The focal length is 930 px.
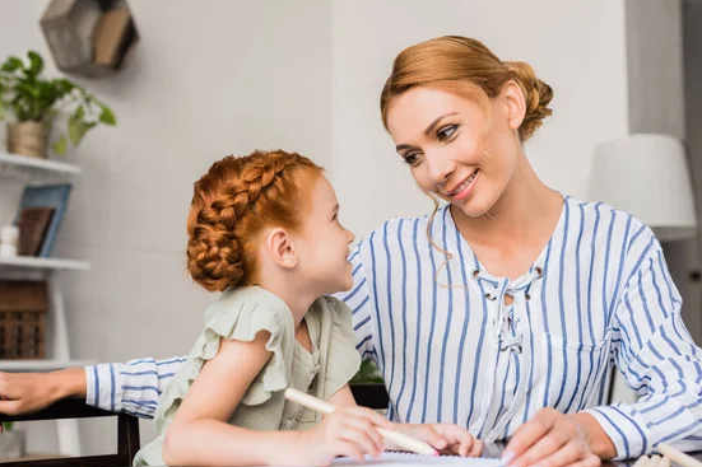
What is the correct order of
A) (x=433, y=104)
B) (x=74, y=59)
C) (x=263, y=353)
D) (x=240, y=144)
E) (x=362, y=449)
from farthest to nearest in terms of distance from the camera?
(x=240, y=144)
(x=74, y=59)
(x=433, y=104)
(x=263, y=353)
(x=362, y=449)

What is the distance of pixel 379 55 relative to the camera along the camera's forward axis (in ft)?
14.1

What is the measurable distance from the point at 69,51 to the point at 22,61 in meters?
0.23

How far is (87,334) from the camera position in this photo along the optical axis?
3.31 m

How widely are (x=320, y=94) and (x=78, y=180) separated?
1.44m

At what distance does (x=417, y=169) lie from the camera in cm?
150

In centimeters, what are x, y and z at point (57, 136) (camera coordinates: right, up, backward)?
(-103, 34, -326)

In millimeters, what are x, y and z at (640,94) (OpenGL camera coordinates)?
(1098, 527, -3544)

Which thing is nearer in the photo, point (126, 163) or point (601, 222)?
point (601, 222)

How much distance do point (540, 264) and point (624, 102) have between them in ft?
7.02

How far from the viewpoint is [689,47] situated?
5.68m

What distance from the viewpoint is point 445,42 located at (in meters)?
1.53

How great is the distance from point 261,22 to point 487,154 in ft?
9.41

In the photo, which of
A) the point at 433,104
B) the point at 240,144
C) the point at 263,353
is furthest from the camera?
the point at 240,144

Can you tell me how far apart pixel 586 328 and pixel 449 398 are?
259 millimetres

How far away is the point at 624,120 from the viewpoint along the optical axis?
3476 mm

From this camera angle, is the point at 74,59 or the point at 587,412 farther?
the point at 74,59

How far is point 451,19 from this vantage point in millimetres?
4016

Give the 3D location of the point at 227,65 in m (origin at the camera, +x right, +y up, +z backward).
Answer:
(-0.53, 0.72, -3.95)

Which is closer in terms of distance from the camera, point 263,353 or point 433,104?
point 263,353

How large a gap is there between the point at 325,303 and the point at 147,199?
7.75ft

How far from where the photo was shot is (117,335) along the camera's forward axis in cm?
342

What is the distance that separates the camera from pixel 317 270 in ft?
3.95
